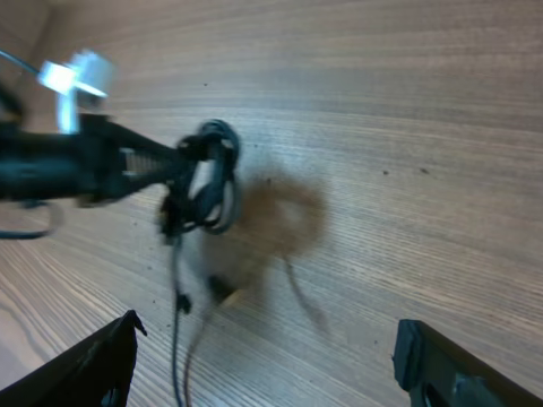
foreground pick, the spot at pixel <89, 387> vs the spot at pixel <338, 345>	The spot at pixel <89, 387>
far object the spot at pixel <154, 234> vs the spot at pixel <231, 296>	The spot at pixel <154, 234>
the spot at pixel <490, 155>-to-spot at pixel <36, 103> depth gap	46.4cm
the spot at pixel <541, 192> observed depth	26.2cm
est. distance the spot at pixel <541, 192> to the spot at pixel <154, 234>	39.4cm
